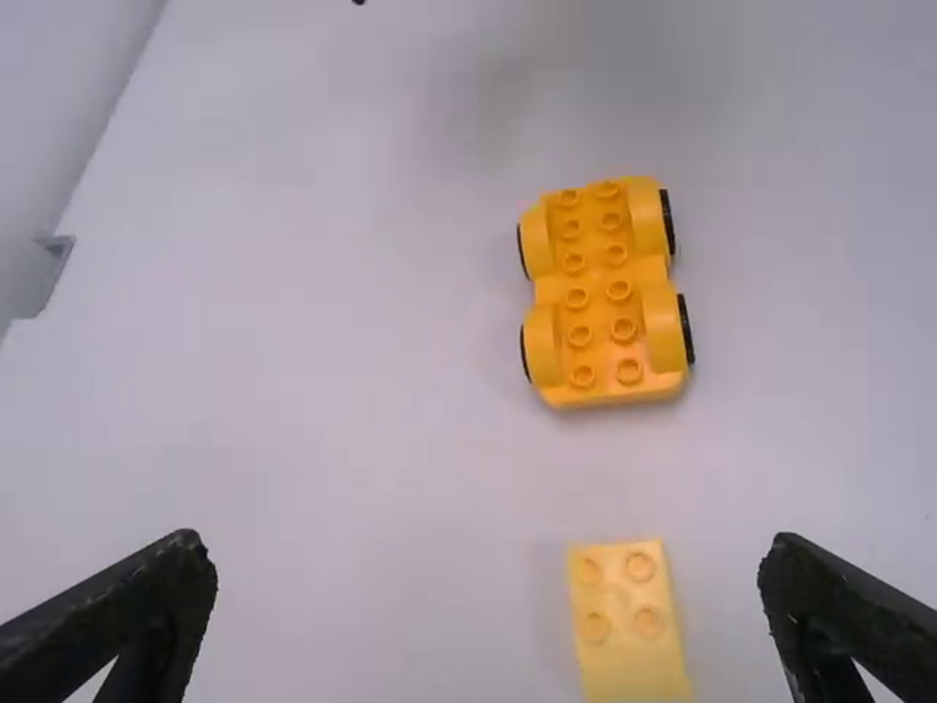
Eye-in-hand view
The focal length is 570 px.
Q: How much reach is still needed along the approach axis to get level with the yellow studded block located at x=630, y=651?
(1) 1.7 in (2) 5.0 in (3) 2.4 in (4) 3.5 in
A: 1
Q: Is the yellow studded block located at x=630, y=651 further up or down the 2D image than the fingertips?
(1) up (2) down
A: 2
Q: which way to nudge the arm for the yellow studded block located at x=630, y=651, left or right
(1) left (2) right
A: 2
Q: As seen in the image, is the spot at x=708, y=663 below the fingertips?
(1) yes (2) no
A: 1
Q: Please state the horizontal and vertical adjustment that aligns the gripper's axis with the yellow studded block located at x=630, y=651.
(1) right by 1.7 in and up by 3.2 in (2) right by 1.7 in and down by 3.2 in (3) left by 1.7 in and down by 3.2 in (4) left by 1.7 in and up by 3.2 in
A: 2
